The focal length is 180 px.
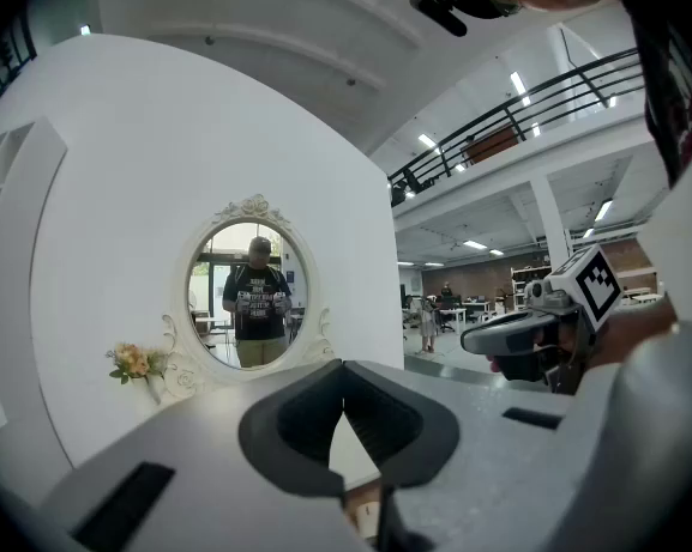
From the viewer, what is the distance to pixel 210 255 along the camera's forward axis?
550mm

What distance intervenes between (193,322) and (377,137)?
5.48 meters

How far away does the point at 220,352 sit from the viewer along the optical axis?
53.2cm

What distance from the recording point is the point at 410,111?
3.26 metres

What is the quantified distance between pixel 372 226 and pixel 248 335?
805mm

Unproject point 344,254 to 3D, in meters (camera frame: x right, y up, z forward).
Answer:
(-0.005, 0.102, 0.844)

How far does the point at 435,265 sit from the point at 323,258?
19.219 ft

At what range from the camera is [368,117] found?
3.75 m

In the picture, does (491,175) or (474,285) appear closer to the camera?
(491,175)

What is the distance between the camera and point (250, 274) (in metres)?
0.63

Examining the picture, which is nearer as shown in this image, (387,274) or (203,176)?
(203,176)

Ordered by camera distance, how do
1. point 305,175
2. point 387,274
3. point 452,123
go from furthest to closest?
point 452,123
point 387,274
point 305,175

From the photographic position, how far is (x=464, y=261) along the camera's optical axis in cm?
580.1

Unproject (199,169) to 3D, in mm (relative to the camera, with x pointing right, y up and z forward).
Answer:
(-557, 412, 513)

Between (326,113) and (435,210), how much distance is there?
146.03 inches

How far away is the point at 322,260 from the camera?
769mm

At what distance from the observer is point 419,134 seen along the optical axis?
13.868ft

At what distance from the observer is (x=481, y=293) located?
552.6 cm

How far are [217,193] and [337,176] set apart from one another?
23.44 inches

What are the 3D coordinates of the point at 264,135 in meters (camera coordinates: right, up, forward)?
(-0.378, 0.664, 0.677)

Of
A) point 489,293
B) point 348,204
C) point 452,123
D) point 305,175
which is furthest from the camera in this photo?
point 489,293

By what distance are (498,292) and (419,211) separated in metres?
4.49

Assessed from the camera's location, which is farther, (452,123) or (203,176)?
(452,123)
